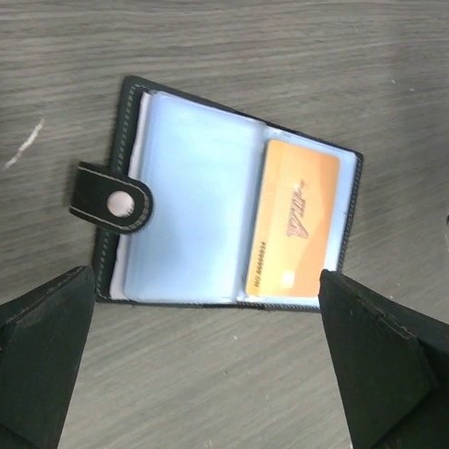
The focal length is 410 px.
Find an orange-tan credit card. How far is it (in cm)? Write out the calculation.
Position in the image: (301, 170)
Edge pixels: (282, 296), (304, 148)
Size in pixels = sqrt((304 - 282)**2 + (296 - 148)**2) = 150 px
Actual size ~ 8.5 cm
Depth = focal length * actual size / size in pixels = 410 * 8.5 / 150 = 23.2 cm
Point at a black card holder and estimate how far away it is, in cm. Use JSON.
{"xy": [89, 195], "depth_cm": 15.8}
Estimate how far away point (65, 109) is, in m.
0.172
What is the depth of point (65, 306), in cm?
12.1
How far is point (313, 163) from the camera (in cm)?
23.2
